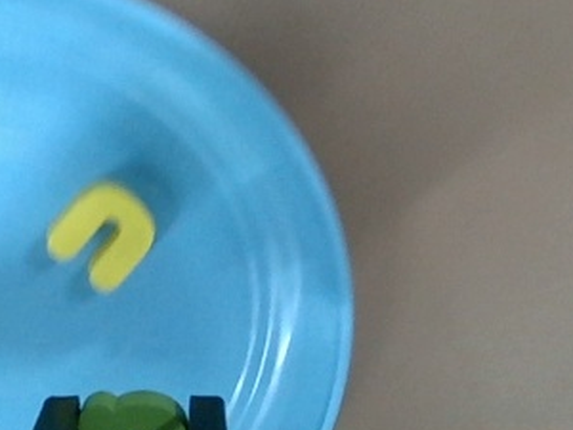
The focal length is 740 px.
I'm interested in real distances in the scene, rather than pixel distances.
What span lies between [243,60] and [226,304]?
6.8 cm

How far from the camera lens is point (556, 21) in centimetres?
22.4

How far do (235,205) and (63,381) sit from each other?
6.8cm

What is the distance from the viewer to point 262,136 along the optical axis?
0.19m

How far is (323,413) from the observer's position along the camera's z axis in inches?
8.43

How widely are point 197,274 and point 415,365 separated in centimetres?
8.4

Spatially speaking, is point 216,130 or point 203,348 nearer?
point 216,130

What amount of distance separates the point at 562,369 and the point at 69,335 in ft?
0.54

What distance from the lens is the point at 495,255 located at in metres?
0.24

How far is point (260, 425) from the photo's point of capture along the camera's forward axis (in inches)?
8.61

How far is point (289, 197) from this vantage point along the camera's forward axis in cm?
19.7

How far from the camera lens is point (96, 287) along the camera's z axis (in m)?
0.20

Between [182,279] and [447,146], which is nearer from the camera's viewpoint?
[182,279]

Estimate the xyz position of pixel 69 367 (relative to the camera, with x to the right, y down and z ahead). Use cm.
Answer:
(-6.0, 4.2, 20.2)

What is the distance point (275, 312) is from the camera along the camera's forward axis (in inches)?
8.26

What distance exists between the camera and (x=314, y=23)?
20.1 centimetres

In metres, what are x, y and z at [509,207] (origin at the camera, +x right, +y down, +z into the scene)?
(0.067, -0.003, 0.240)

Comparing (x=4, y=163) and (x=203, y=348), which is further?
(x=203, y=348)

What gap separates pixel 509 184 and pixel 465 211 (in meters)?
0.02

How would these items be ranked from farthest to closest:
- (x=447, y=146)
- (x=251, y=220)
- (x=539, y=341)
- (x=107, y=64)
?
(x=539, y=341), (x=447, y=146), (x=251, y=220), (x=107, y=64)

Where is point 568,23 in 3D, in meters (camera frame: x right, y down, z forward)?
(0.081, -0.056, 0.226)

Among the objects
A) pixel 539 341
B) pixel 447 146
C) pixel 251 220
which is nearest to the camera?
pixel 251 220

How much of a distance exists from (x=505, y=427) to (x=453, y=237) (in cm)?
7.4
